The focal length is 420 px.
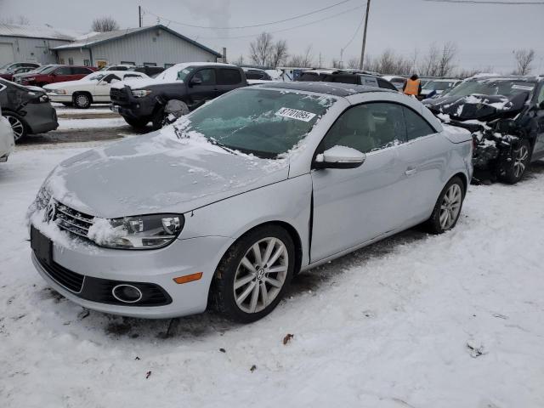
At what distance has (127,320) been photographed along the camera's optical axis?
9.35ft

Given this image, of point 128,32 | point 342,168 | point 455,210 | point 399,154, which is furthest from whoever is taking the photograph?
point 128,32

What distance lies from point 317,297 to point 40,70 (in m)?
22.4

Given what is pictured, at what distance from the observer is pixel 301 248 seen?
3047mm

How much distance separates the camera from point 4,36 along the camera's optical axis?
38.2 metres

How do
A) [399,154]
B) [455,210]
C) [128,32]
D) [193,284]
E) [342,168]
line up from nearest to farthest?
[193,284] < [342,168] < [399,154] < [455,210] < [128,32]

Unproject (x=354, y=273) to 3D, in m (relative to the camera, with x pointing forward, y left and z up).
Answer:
(3.69, -0.73, -0.61)

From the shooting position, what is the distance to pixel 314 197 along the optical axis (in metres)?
3.00

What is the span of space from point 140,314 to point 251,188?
1.02m

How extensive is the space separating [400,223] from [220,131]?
6.16 feet

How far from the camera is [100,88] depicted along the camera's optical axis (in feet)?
54.3

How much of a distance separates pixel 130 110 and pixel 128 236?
28.2 ft

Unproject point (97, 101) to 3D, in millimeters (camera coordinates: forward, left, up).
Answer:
(16672, 6986, 4097)

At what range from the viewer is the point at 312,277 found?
11.8ft

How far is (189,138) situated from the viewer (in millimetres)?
3561

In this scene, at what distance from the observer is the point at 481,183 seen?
696cm

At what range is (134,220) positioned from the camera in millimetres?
2396

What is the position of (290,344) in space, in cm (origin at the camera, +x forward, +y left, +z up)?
(269, -12, -91)

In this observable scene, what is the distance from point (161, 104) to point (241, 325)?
8412 millimetres

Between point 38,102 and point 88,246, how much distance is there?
7.38 metres

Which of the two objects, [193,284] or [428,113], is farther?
[428,113]

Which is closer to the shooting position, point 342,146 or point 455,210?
point 342,146

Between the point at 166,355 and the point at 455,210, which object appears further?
the point at 455,210
